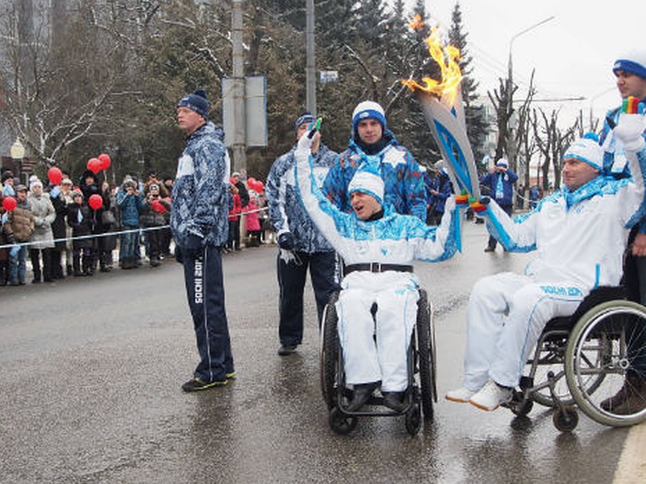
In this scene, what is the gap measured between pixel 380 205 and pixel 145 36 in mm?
38572

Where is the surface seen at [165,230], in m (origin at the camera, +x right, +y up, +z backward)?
(-3.19, 0.24, -19.38)

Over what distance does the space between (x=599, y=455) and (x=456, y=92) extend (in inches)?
81.5

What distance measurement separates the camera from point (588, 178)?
19.1 ft

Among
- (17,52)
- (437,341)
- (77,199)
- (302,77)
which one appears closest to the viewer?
(437,341)

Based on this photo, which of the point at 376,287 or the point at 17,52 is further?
the point at 17,52

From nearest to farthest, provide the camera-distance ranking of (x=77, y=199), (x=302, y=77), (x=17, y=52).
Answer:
(x=77, y=199) < (x=17, y=52) < (x=302, y=77)

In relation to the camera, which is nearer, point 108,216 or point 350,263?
point 350,263

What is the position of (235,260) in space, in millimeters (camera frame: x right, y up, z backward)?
(-1730, -357, -18844)

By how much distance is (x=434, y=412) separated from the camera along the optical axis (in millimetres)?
5974

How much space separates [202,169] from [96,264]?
11.3m

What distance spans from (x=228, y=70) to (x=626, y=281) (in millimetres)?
32126

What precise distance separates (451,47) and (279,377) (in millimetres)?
2895

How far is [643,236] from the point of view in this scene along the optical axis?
577 centimetres

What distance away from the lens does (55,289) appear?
46.8 feet

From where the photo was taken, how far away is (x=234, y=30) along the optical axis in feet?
75.6

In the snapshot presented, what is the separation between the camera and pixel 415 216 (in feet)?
20.3

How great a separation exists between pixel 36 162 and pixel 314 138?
31.7 metres

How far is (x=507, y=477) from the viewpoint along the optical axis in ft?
15.4

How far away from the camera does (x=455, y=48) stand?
226 inches

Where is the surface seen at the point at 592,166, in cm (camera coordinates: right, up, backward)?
(163, 46, -583)

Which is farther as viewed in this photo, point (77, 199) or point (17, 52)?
point (17, 52)

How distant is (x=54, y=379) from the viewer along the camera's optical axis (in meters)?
7.25
